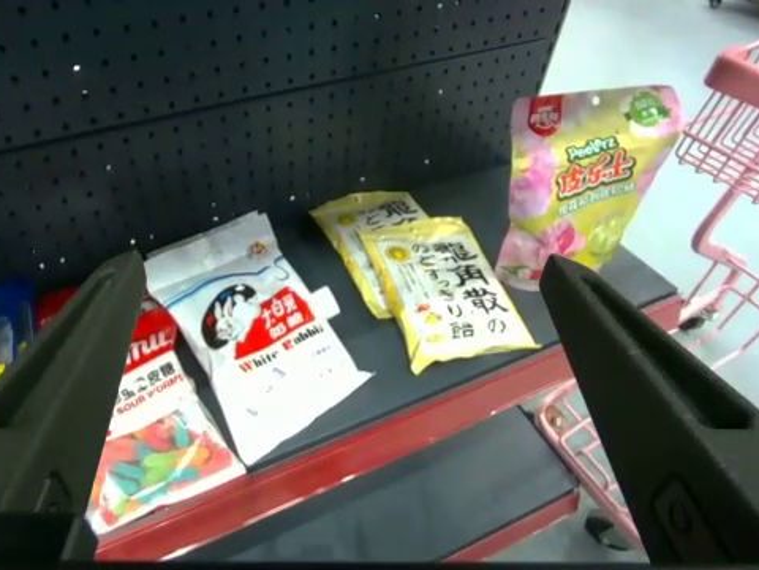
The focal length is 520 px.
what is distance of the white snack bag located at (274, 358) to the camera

46.9 centimeters.

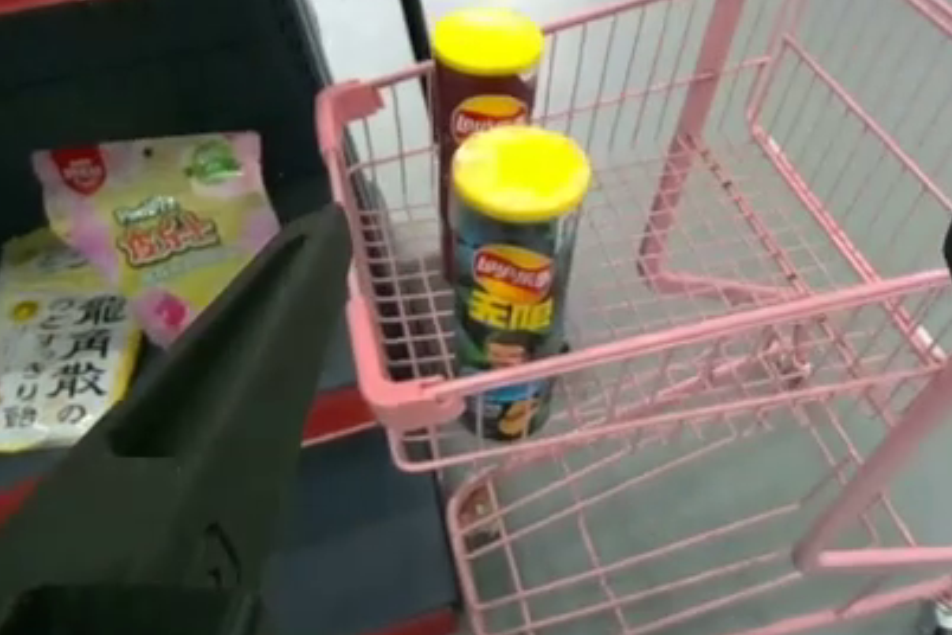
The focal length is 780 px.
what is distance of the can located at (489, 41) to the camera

47.6 centimeters.

